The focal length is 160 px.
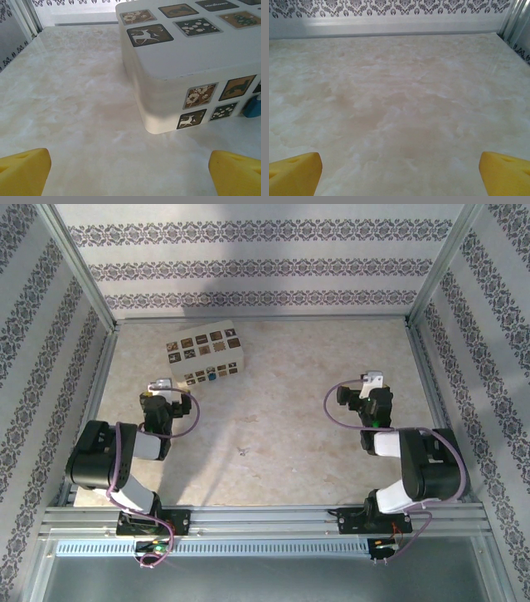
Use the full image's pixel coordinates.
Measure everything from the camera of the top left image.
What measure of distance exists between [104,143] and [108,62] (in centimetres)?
15.4

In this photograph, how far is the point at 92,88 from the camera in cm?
23.8

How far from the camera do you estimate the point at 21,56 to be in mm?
317

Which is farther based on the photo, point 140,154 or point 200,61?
point 140,154

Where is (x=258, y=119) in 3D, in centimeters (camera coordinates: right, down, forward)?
(15.0, 2.3, 18.1)

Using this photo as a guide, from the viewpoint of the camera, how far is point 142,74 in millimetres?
130

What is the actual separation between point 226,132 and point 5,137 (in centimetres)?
25.4

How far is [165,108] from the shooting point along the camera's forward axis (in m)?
0.144

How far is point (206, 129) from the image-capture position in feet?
0.584

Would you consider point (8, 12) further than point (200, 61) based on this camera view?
Yes

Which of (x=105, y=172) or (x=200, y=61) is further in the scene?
(x=105, y=172)

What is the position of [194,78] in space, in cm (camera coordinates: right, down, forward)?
(5.1, -1.6, 12.1)

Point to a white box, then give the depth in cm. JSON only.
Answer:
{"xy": [191, 53], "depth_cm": 13.4}

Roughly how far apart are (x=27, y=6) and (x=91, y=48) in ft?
0.797

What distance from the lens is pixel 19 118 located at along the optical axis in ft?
0.680

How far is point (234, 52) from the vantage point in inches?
5.16

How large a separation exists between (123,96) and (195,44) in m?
0.113

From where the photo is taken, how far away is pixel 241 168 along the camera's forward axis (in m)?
0.069
